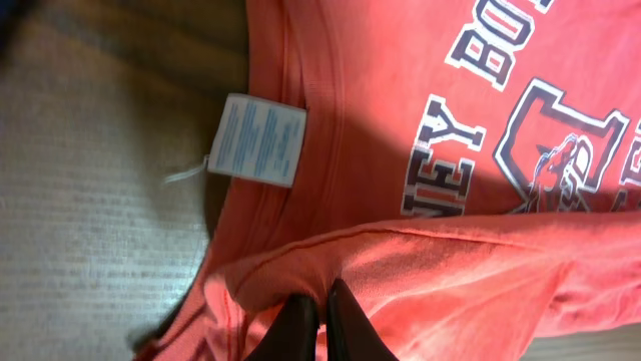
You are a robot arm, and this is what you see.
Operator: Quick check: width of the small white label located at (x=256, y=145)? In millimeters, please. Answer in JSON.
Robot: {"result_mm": 34}
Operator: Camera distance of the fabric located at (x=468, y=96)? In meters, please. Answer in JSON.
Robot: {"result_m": 0.167}
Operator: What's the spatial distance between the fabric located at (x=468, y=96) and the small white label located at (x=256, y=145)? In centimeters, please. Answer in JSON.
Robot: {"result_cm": 11.1}
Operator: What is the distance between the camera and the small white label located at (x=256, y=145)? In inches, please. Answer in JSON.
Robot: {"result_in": 5.3}
